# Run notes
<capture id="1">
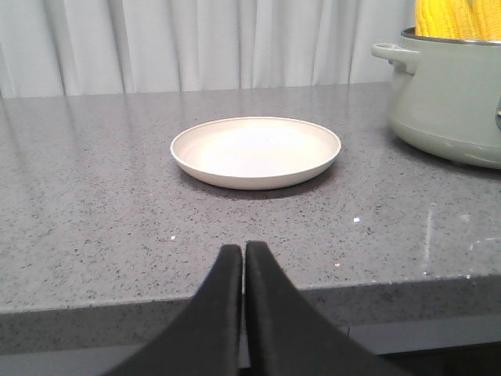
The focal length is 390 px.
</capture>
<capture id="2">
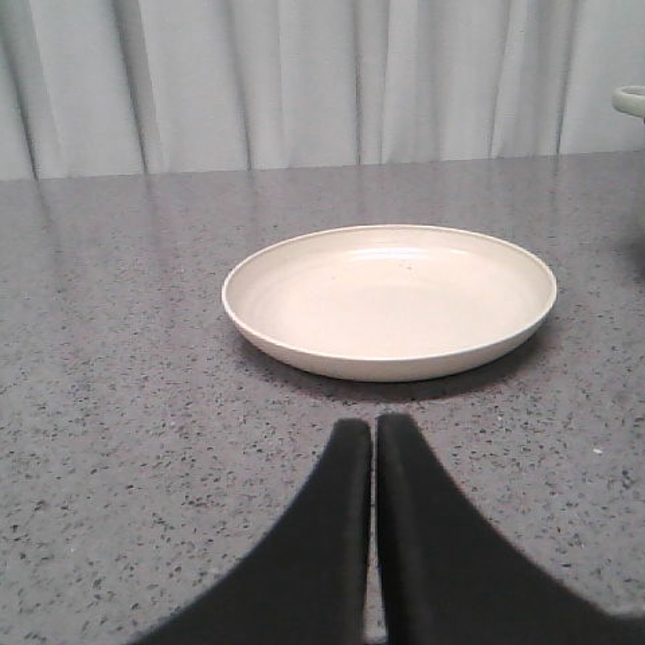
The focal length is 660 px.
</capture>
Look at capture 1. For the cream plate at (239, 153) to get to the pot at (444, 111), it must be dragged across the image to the right.
